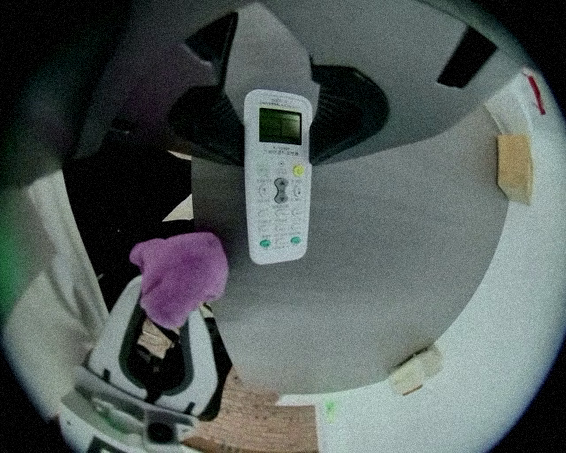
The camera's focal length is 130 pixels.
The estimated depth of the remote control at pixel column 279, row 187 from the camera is 3.5 inches.
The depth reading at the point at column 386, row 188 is 4.3 inches.
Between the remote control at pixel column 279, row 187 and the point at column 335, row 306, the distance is 6.6 inches.
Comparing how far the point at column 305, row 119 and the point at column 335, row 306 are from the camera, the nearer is the point at column 305, row 119.
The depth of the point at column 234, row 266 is 5.6 inches.
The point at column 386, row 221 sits 4.7 inches from the camera.
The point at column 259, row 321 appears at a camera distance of 6.8 inches.
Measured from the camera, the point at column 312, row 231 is 4.9 inches away.
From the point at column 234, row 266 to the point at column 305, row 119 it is 6.0 inches.
